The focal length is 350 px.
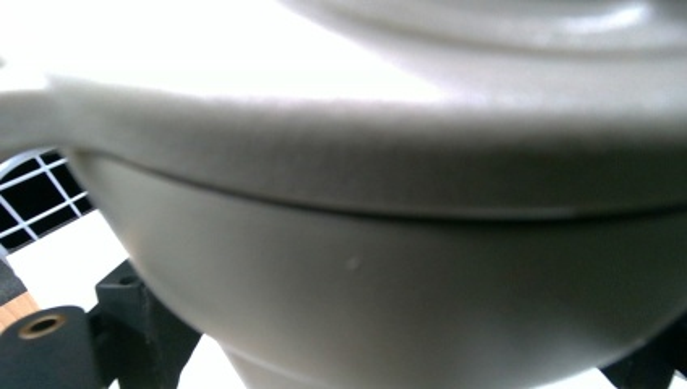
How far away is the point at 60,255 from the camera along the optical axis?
20.2 cm

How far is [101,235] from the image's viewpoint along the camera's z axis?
213 millimetres

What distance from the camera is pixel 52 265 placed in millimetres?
197

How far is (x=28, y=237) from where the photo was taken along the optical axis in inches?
8.25

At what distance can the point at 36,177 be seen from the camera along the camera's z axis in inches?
8.04

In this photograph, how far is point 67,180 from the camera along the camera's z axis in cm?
21.5
